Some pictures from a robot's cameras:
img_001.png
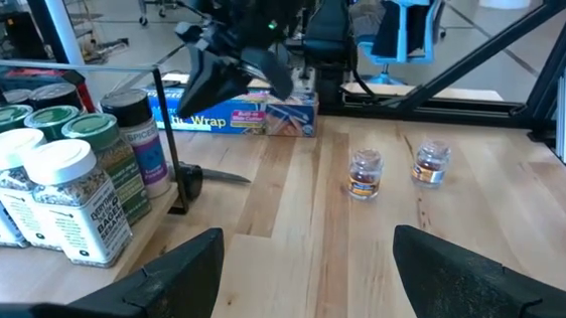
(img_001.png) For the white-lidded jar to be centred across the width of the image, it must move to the right.
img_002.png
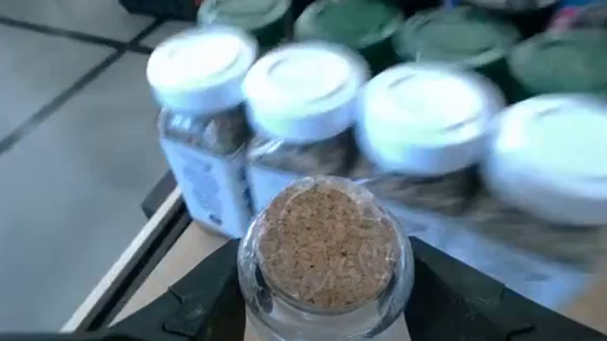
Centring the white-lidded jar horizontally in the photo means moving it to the left.
